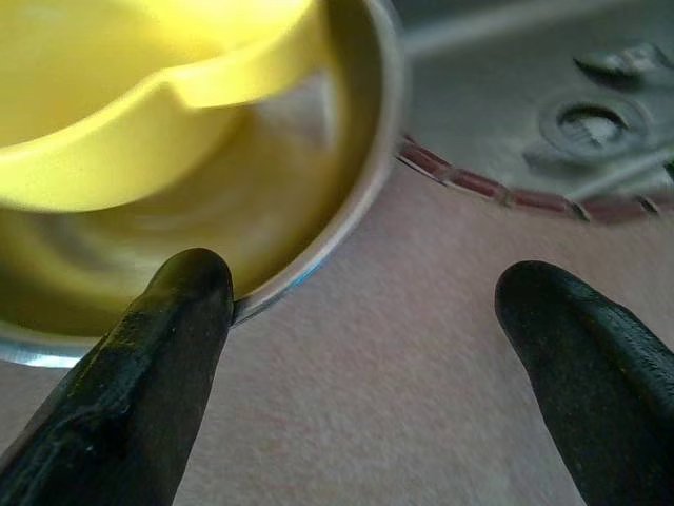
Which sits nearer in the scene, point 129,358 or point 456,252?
point 129,358

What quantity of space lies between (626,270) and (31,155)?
0.508ft

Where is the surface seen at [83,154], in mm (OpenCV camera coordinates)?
(-55, -21, 91)

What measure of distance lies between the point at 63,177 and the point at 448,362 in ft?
0.351

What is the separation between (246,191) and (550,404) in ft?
0.350

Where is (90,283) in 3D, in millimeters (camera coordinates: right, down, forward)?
(-79, 10, 133)

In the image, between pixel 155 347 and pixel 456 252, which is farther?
pixel 456 252

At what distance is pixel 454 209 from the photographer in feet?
0.465

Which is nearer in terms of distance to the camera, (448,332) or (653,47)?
(448,332)

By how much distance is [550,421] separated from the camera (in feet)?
0.261

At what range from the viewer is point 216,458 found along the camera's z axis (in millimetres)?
116

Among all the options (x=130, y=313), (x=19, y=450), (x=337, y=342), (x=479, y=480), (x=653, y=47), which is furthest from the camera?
(x=653, y=47)

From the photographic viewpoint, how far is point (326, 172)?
14.1 centimetres

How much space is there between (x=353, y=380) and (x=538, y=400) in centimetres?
5.2

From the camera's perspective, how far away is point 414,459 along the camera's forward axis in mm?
109

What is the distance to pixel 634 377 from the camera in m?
0.061

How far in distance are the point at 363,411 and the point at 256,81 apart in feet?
0.293

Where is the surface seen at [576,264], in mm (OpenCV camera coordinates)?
(71, 3, 126)

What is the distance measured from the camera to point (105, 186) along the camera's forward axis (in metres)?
0.102

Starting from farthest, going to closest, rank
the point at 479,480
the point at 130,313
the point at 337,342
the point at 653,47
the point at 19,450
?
the point at 653,47 → the point at 337,342 → the point at 479,480 → the point at 130,313 → the point at 19,450

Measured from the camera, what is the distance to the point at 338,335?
0.128 meters

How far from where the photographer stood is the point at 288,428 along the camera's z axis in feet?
0.385

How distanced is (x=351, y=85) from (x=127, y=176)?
0.248ft
